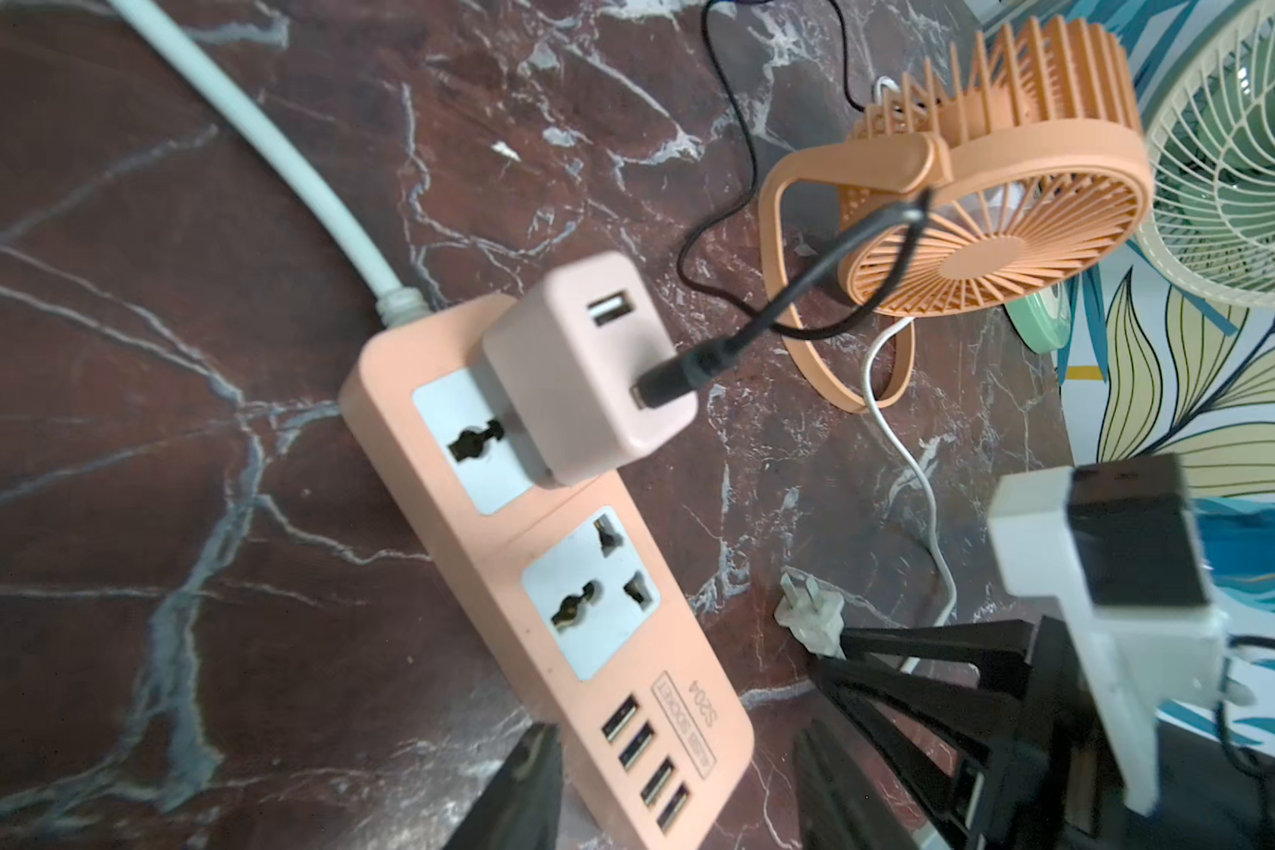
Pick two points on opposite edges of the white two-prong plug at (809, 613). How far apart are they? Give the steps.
Actual size ≈ 3.3 cm
Opposite edges: (777, 609), (843, 619)
Apparent size = sqrt((843 - 777)^2 + (619 - 609)^2) = 67 px
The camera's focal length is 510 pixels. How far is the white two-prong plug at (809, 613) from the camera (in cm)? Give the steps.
Depth = focal length * actual size / apparent size = 510 * 3.3 / 67 = 25.1 cm
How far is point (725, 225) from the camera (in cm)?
25.7
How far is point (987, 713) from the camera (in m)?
0.178
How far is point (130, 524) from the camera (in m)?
0.111
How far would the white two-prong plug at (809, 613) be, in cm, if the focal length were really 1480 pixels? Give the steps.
Depth = focal length * actual size / apparent size = 1480 * 3.3 / 67 = 72.9 cm
